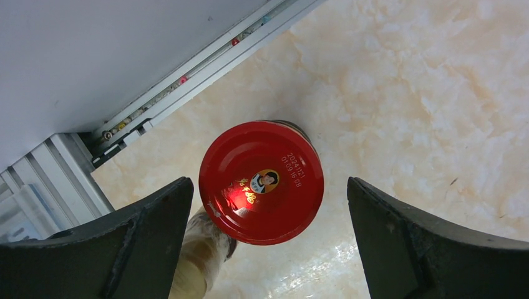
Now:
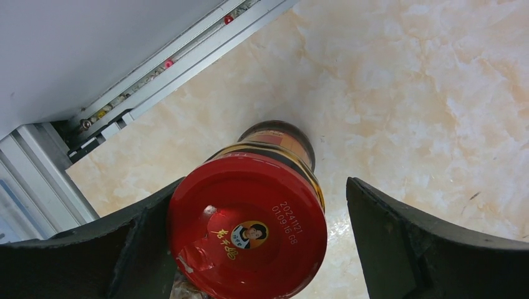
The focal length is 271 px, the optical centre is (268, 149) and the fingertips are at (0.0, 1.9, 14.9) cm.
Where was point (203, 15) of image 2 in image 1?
[213, 39]
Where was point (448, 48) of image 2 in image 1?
[418, 57]
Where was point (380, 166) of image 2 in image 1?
[370, 157]
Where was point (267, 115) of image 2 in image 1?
[271, 117]
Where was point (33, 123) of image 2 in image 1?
[64, 132]
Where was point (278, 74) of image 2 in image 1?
[280, 82]
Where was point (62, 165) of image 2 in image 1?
[87, 169]
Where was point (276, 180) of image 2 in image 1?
[284, 137]
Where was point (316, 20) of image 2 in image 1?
[309, 37]
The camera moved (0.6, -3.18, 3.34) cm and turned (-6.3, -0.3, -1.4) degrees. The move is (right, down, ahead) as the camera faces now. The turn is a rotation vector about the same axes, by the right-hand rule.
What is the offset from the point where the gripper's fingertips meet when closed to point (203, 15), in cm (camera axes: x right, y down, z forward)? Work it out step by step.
Same point in image 1: (213, 39)
Lens distortion: small
Without the rotation = (213, 39) rotated by (6.3, 0.3, 1.4) degrees = (215, 1)
Disparity in y = 1 - 15 = -14 px
Pixels from centre = 1 - 149 = -148 px
Depth = (focal length * move down - pixels from centre * move ahead) / disparity = (271 * (-3.18) - (-148) * 3.34) / (-14) = (-861.78 - (-494.32)) / (-14) = -367.46 / (-14) = 26.2 cm
Right of the camera: about -6.5 cm
Down from the camera: about -13.1 cm
From the fingertips = (right, down, depth) - fingertips = (-6.5, -13.1, 26.2) - (0.0, 1.9, 14.9) = (-6.5, -15.0, 11.3) cm
Would the fingertips close on that exact spot? no
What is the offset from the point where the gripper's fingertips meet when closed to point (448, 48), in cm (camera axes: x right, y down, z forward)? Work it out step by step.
Same point in image 1: (418, 57)
Lens distortion: small
Without the rotation = (418, 57) rotated by (6.3, 0.3, 1.4) degrees = (429, 26)
Disparity in y = 26 - 48 = -22 px
Pixels from centre = 26 - 149 = -123 px
Depth = (focal length * move down - pixels from centre * move ahead) / disparity = (271 * (-3.18) - (-123) * 3.34) / (-22) = (-861.78 - (-410.82)) / (-22) = -450.96 / (-22) = 20.5 cm
Right of the camera: about 13.8 cm
Down from the camera: about -7.8 cm
From the fingertips = (right, down, depth) - fingertips = (13.8, -7.8, 20.5) - (0.0, 1.9, 14.9) = (13.8, -9.7, 5.6) cm
Would the fingertips close on that exact spot? no
